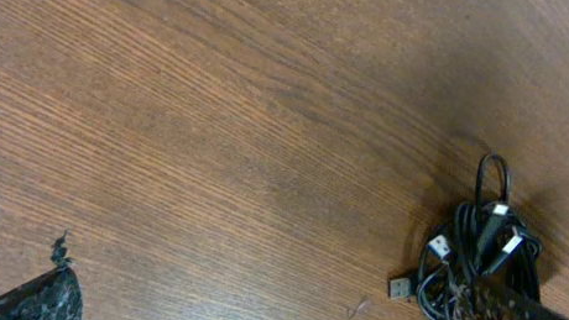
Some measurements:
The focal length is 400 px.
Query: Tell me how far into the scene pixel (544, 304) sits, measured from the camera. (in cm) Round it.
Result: 34 centimeters.
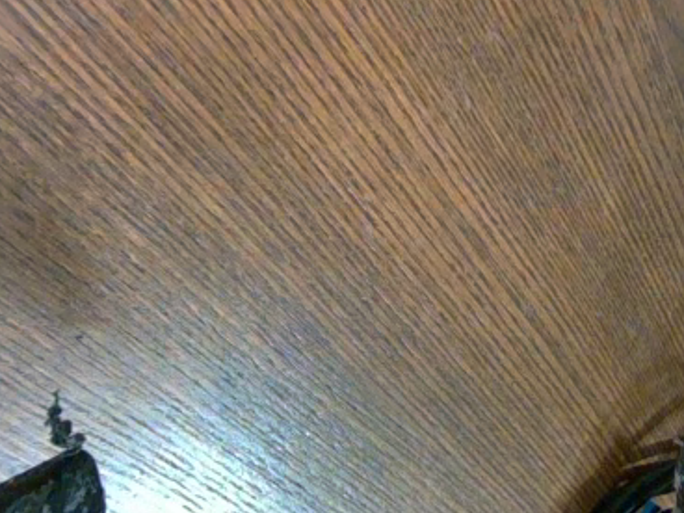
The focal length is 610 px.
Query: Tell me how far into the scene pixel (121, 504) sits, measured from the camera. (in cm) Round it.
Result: 13 centimeters.
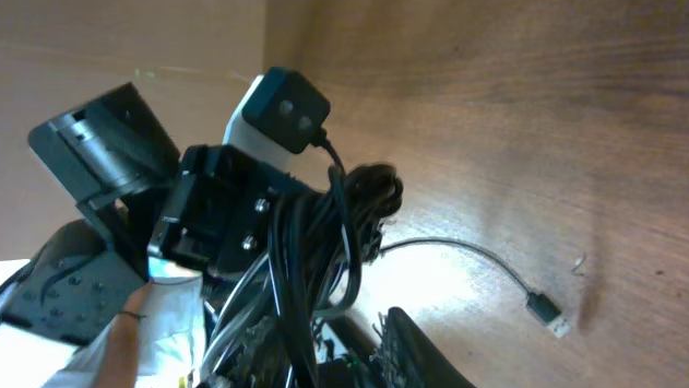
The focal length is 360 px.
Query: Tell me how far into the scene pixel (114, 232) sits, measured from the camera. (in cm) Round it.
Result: 23 centimeters.
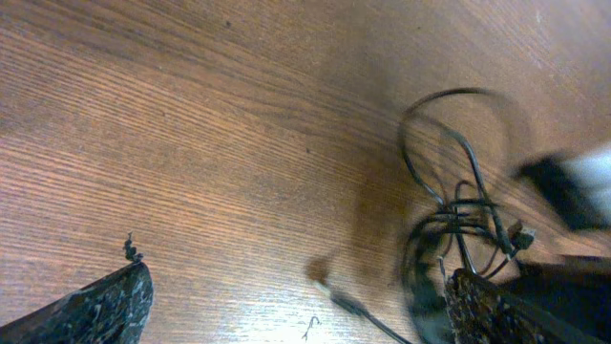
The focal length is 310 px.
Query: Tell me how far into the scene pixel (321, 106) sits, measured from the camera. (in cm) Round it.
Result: 21 centimeters.
